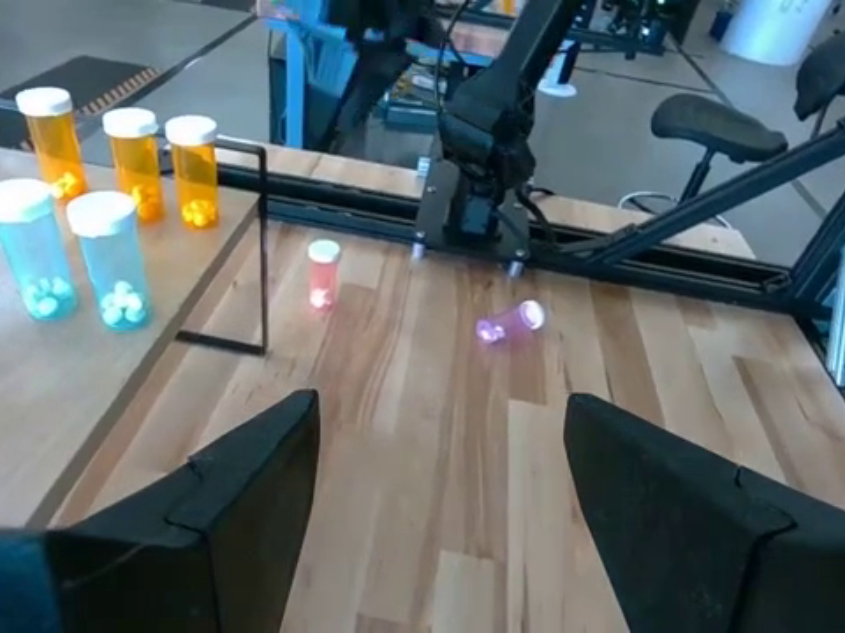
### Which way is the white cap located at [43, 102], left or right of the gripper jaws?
left

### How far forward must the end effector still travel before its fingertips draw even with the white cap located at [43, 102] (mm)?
240 mm

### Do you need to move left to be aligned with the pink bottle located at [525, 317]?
no

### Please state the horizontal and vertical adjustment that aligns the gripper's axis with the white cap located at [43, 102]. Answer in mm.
left by 211 mm / up by 63 mm

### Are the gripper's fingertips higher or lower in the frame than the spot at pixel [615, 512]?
higher

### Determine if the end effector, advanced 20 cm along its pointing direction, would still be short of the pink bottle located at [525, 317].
yes

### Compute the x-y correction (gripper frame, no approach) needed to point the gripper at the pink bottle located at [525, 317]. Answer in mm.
right by 104 mm / down by 123 mm

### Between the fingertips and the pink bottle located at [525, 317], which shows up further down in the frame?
the fingertips

